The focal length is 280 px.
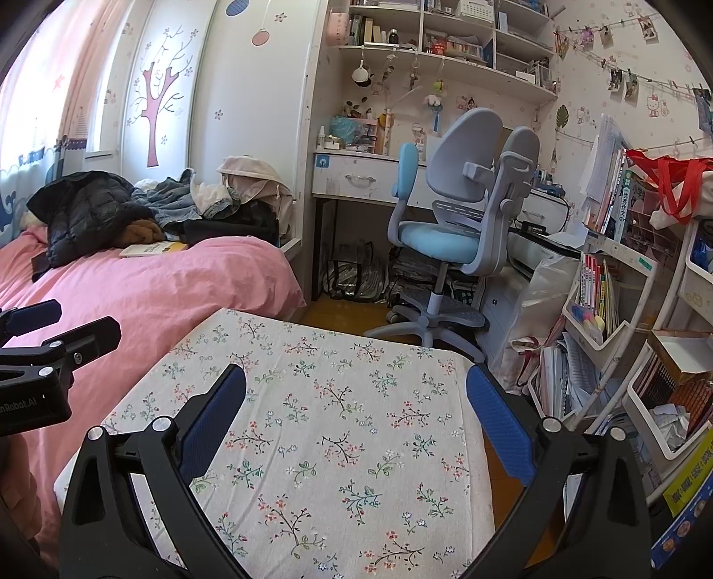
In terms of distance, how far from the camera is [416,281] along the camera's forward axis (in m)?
1.460

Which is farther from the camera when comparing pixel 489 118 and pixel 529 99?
pixel 529 99

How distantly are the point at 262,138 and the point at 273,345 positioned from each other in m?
0.974

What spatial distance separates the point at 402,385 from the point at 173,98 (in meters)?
1.604

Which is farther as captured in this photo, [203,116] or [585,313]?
[203,116]

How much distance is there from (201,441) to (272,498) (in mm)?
226

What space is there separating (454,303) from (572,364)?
0.640m

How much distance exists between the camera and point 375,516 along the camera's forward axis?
20.7 cm

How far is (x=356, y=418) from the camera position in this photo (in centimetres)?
33.3

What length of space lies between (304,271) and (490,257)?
85.1 centimetres

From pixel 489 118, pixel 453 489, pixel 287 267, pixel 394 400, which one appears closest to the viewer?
pixel 453 489

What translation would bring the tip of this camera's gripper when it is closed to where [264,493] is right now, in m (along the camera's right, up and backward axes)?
(-0.095, -0.176, -0.087)

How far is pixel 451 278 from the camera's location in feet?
4.876

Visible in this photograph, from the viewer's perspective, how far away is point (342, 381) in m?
0.394

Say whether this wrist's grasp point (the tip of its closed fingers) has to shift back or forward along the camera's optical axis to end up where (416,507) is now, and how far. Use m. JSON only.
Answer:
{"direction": "forward", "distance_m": 0.087}

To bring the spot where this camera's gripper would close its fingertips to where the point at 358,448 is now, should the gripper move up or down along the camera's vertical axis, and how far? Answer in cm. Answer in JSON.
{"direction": "down", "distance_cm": 15.4}

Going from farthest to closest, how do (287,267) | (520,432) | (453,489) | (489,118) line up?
(287,267), (489,118), (453,489), (520,432)

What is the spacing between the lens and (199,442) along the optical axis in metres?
0.065

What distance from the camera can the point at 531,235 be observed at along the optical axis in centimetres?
90.3

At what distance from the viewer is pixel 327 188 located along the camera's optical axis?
44.25 inches

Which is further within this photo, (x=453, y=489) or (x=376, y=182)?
(x=376, y=182)

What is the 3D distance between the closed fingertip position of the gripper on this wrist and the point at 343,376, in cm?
29.2

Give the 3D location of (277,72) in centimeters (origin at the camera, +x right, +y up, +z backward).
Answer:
(-33.1, 93.5, -87.2)

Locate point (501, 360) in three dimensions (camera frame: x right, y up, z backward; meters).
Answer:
(0.551, -0.267, -0.904)

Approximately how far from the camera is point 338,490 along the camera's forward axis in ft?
0.770

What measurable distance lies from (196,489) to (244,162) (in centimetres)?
103.4

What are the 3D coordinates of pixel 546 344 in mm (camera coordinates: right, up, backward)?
(651, -185, -755)
